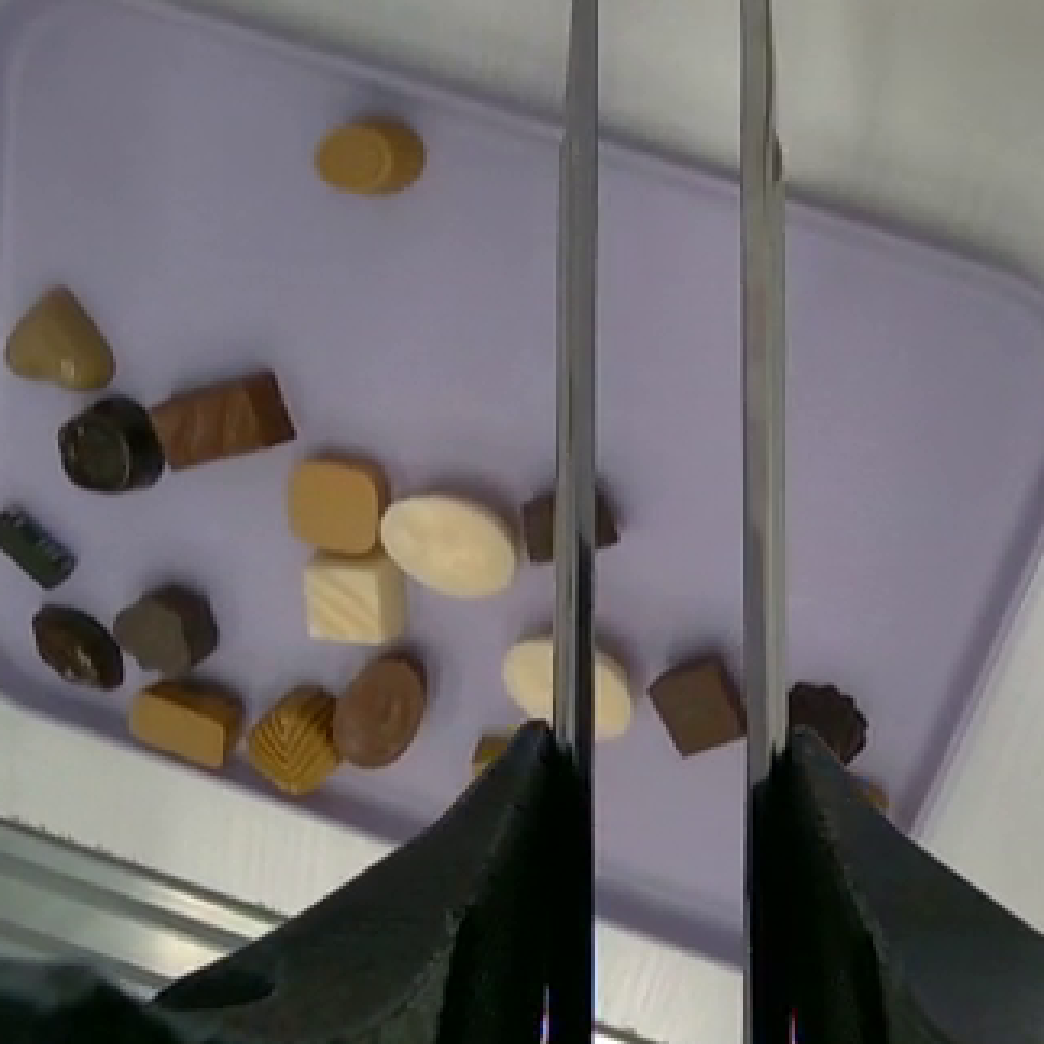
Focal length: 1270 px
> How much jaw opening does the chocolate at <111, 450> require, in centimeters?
2.7 cm
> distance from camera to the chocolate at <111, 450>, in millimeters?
357 mm
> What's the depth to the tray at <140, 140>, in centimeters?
33.6 cm
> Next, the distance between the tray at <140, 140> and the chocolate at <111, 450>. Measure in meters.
0.085 m
